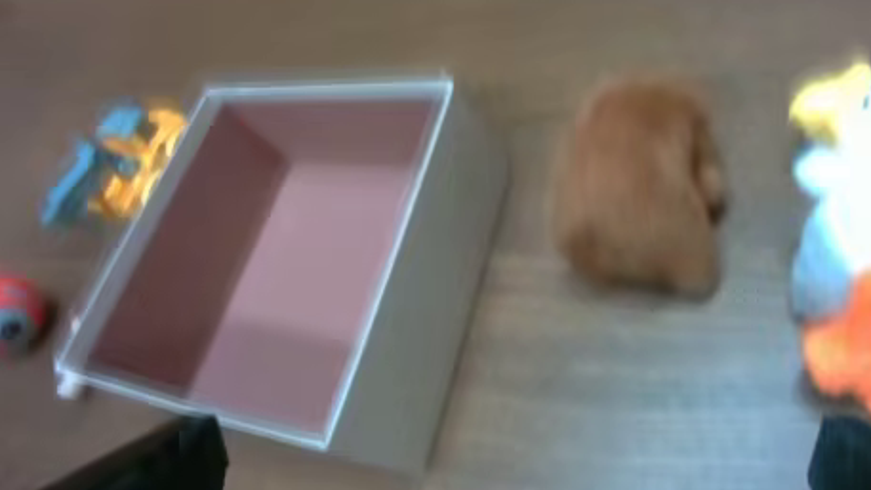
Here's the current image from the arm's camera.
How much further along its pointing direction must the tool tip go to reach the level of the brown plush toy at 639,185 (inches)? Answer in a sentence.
The forward distance from the fingertips along the tool axis to the brown plush toy at 639,185 is 7.6 in.
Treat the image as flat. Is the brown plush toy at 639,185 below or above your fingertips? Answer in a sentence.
The brown plush toy at 639,185 appears above the fingertips in the image.
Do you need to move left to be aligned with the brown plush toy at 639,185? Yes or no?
no
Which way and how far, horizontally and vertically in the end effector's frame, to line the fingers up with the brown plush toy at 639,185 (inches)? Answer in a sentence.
The alignment correction needed for the brown plush toy at 639,185 in the gripper's frame is 2.3 in to the right and 1.2 in down.
